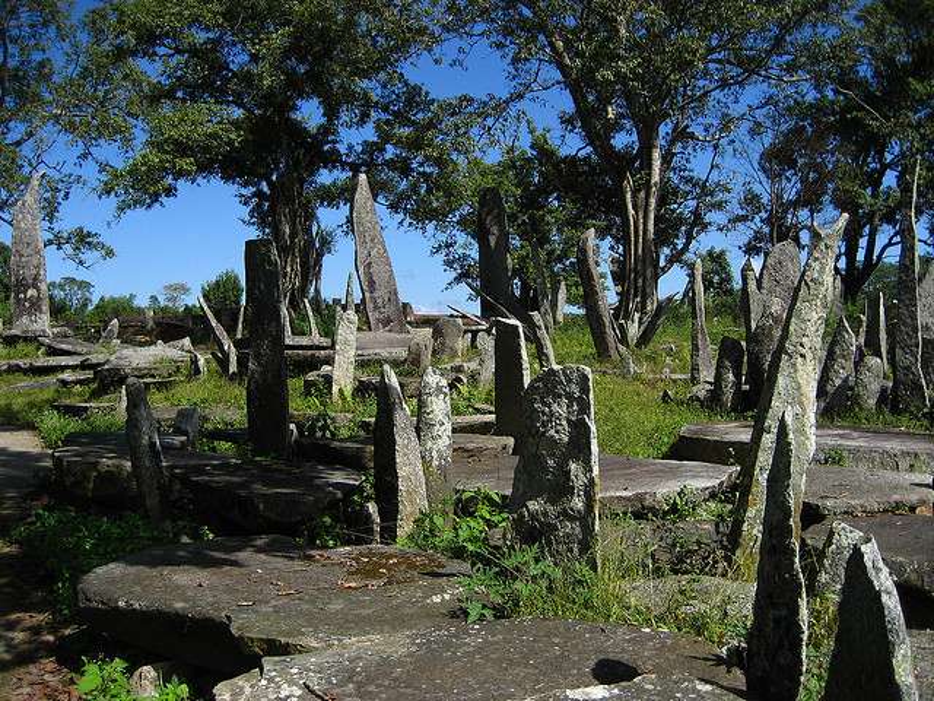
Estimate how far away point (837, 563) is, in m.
4.961
